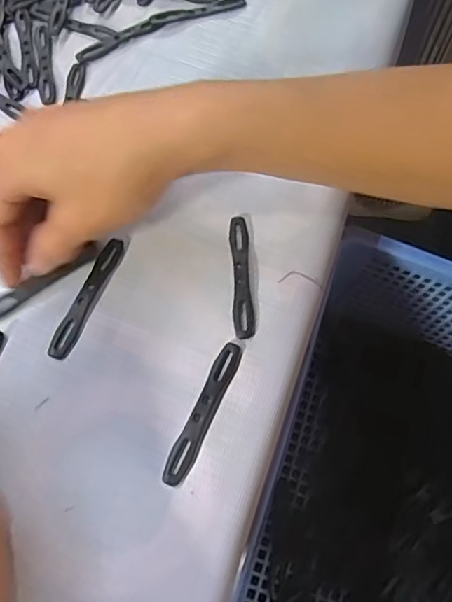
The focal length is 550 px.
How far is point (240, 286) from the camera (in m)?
0.293
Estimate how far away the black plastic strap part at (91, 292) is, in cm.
28.8
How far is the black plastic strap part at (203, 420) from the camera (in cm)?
26.2
